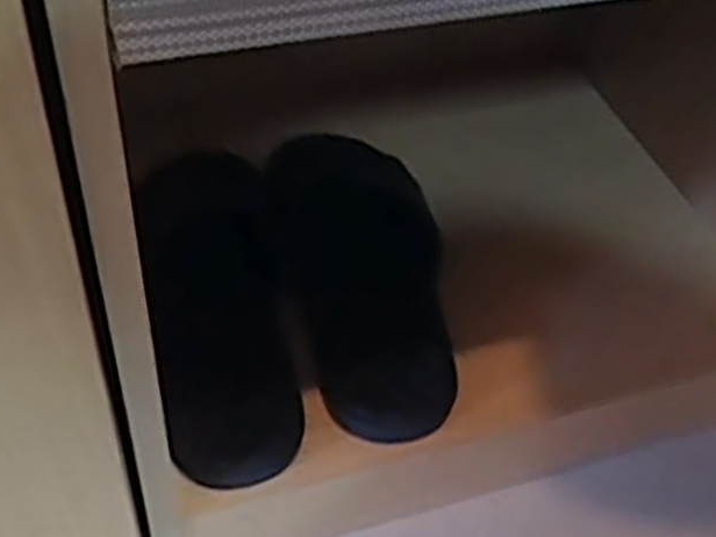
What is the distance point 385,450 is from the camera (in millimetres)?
603

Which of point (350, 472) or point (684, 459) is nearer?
point (350, 472)

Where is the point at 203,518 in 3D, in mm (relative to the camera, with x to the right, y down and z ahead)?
(-93, 152, 566)

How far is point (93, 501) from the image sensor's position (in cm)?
49.0

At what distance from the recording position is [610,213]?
77.8 cm

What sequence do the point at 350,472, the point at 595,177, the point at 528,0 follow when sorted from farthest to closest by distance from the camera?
the point at 595,177 → the point at 350,472 → the point at 528,0

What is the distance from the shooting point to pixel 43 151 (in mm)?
322

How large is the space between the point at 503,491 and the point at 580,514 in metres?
0.06

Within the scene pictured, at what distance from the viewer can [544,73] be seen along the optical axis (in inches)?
31.94

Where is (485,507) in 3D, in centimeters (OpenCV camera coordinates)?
(9.2, 17.2, 66.7)

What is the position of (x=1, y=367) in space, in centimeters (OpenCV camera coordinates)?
(-14.9, 4.2, 39.3)

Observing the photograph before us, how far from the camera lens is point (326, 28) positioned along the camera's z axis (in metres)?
0.34

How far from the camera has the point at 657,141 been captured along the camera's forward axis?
2.588 ft

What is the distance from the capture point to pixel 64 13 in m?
0.30

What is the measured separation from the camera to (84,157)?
340 millimetres

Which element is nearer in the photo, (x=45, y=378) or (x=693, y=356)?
(x=45, y=378)

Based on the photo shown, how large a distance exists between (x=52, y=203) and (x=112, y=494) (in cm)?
20.9

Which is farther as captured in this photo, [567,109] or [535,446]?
[567,109]

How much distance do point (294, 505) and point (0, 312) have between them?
290 millimetres

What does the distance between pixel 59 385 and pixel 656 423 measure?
18.54 inches

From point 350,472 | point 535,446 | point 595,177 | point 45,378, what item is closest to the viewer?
point 45,378

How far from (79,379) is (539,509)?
15.32 inches

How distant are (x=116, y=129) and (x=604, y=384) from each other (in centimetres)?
44.0
